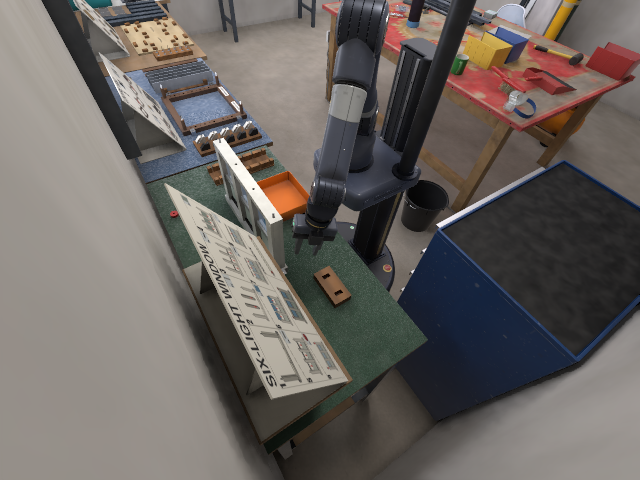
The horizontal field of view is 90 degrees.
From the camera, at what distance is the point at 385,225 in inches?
59.16

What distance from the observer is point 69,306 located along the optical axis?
0.448 ft

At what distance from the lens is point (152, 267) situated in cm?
44.5

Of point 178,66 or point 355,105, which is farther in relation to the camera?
point 178,66

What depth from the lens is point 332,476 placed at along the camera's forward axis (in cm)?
136.8

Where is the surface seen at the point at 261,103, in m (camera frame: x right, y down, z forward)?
(-0.567, -1.324, 3.083)

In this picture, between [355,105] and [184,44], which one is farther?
[184,44]

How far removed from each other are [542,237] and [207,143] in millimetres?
1283

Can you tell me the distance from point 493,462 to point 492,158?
1794mm

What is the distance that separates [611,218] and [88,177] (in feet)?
4.562

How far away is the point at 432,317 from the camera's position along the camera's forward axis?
1.177m

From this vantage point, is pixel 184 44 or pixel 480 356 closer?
pixel 480 356

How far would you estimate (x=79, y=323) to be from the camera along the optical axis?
0.453 feet

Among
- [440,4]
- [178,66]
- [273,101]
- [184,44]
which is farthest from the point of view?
[273,101]

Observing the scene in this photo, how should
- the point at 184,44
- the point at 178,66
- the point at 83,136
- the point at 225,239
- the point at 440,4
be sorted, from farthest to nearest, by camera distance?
1. the point at 440,4
2. the point at 184,44
3. the point at 178,66
4. the point at 225,239
5. the point at 83,136

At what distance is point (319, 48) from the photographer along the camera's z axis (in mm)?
3881

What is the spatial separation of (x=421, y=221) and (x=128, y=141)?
5.542 ft

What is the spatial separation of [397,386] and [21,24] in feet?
5.710

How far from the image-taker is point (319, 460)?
139.9cm

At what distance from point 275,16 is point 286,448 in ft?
16.231

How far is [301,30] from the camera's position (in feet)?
13.701

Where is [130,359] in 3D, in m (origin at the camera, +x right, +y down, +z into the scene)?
(-0.107, 0.068, 0.180)

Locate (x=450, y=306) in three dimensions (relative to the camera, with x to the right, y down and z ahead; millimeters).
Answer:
(435, 222, 1060)
